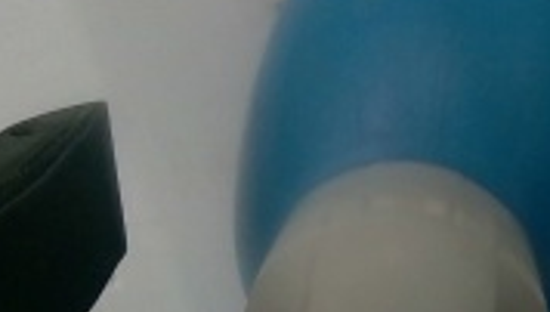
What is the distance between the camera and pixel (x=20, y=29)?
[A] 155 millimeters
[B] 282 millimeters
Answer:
[B] 282 millimeters
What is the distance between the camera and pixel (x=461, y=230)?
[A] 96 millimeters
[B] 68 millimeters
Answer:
[B] 68 millimeters
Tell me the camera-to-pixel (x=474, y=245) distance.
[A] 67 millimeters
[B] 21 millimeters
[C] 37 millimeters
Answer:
[A] 67 millimeters
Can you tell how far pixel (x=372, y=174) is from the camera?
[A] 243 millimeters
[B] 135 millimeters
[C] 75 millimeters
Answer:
[C] 75 millimeters
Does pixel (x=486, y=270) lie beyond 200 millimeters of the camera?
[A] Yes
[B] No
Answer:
[B] No
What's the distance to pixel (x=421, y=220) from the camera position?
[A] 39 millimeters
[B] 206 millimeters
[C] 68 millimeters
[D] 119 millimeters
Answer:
[C] 68 millimeters
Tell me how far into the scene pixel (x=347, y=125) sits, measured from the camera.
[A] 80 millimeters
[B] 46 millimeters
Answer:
[A] 80 millimeters
